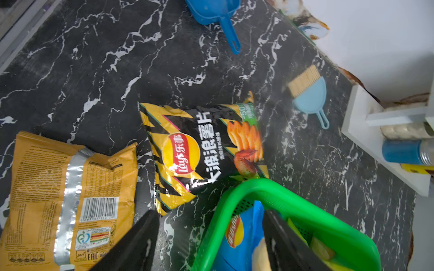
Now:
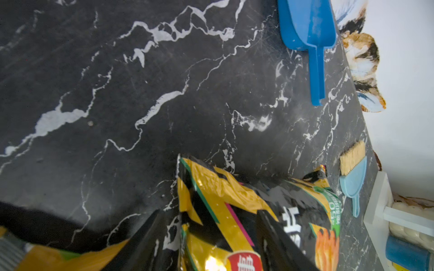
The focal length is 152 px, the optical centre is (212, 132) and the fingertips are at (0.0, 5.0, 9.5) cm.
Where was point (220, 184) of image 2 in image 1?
[159, 108]
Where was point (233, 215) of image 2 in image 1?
[166, 118]
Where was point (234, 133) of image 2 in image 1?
[178, 89]
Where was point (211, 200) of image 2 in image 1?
[155, 115]
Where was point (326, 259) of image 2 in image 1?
[241, 137]
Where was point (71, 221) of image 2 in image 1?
[107, 144]
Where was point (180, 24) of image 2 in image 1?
[127, 44]
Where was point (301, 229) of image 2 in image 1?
[212, 121]
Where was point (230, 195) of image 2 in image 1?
[164, 111]
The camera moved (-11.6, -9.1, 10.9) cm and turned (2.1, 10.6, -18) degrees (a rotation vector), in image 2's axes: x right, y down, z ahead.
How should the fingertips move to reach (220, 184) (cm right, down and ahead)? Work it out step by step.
Match in image 1: (159, 108)
Lens distortion: small
Corrected for the turn = (159, 108) rotated by (-2.1, -10.6, 18) degrees = (136, 91)
Parallax in y = 91 - 184 = -93 px
Pixels from centre = 91 - 132 = -41 px
Depth = (focal length * move down - pixels from centre * move ahead) / parallax = (152 * (-9.1) - (-41) * 10.9) / (-93) = (-1383.2 - (-446.9)) / (-93) = -936.3 / (-93) = 10.1 cm
Right of the camera: about 0.5 cm
Down from the camera: about 3.2 cm
From the fingertips = (right, down, depth) - fingertips = (0.5, 3.2, 10.1) - (0.0, 5.0, 9.5) = (0.5, -1.8, 0.6) cm
Between the fingers? maybe
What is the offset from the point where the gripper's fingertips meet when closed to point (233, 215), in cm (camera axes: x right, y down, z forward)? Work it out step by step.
Match in image 1: (166, 118)
Lens distortion: small
Corrected for the turn = (166, 118) rotated by (-2.1, -10.6, 18) degrees = (140, 104)
Parallax in y = 104 - 215 = -111 px
Pixels from centre = 104 - 132 = -28 px
Depth = (focal length * move down - pixels from centre * move ahead) / parallax = (152 * (-9.1) - (-28) * 10.9) / (-111) = (-1383.2 - (-305.2)) / (-111) = -1078 / (-111) = 9.7 cm
Right of the camera: about 1.4 cm
Down from the camera: about 5.0 cm
From the fingertips = (right, down, depth) - fingertips = (1.4, 5.0, 9.7) - (0.0, 5.0, 9.5) = (1.4, 0.0, 0.2) cm
Between the fingers? yes
